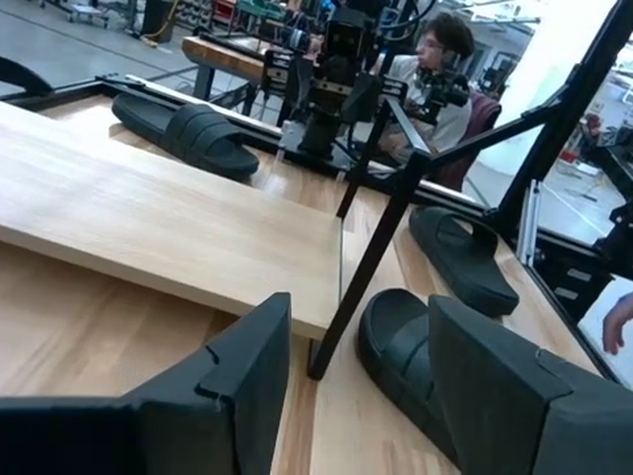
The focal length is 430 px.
[request] How far does the spot at 240,65 lie from the point of view of this shot?
[reply] 1698 mm
[request] How far does the spot at 223,284 lie from the point of view of this shot?
[reply] 298 mm
[request] How far does the spot at 36,147 lie from the point of view of this shot?
[reply] 384 mm
[request] How far does the tabletop near 128,210 lie from the point of view of this shot?
[reply] 343 mm
[request] How far does the spot at 499,330 lie from the point of view of this shot?
[reply] 82 mm
